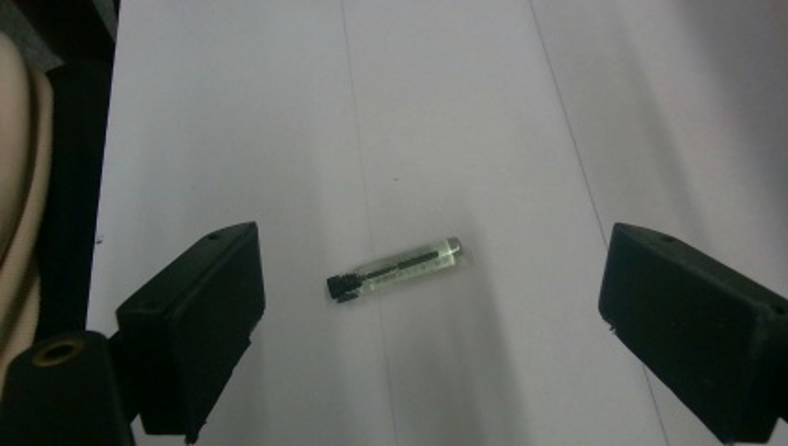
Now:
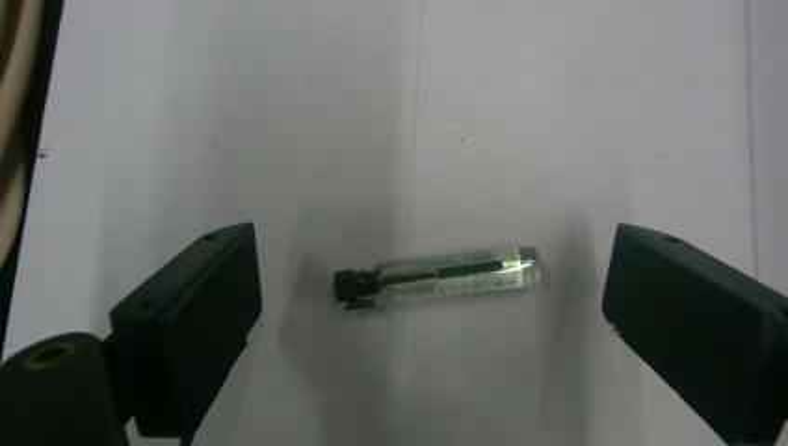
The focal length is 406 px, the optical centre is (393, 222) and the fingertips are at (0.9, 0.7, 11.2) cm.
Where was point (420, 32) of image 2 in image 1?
[356, 117]
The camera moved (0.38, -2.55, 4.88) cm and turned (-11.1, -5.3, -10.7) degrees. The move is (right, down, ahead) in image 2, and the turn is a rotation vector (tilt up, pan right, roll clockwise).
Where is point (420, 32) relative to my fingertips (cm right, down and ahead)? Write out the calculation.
In image 1: (356, 117)
Lens distortion: small
With the camera's turn undone = (356, 117) rotated by (11.1, 5.3, 10.7) degrees = (421, 26)
Parallax in y = 26 − 32 = -6 px, too small to triangulate
Depth ≈ 11.8 cm
Right of the camera = (x − centre x) × depth / focal length = (420 − 393) × 11.8 / 406 = 0.8 cm
Down from the camera = (y − centre y) × depth / focal length = (32 − 222) × 11.8 / 406 = -5.5 cm
From the fingertips = (right, down, depth) − fingertips = (0.8, -5.5, 11.8) − (0.9, 0.7, 11.2) = (-0.1, -6.2, 0.6) cm
Between the fingers? no
